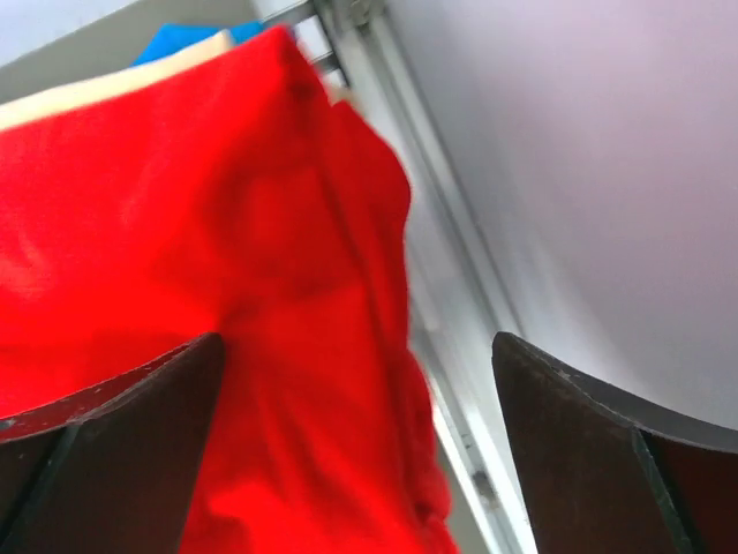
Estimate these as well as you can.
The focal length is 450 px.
Could you figure out which of the metal rail at [461, 381] and the red cloth at [231, 300] is farther away?
metal rail
Which of the two, the spot at pixel [559, 384] or the spot at pixel [288, 376], is further from the camera?
spot at pixel [288, 376]
Taking depth into account, what's the distance between the metal rail at [461, 381] and the red cloth at [231, 300] (mm)?
114
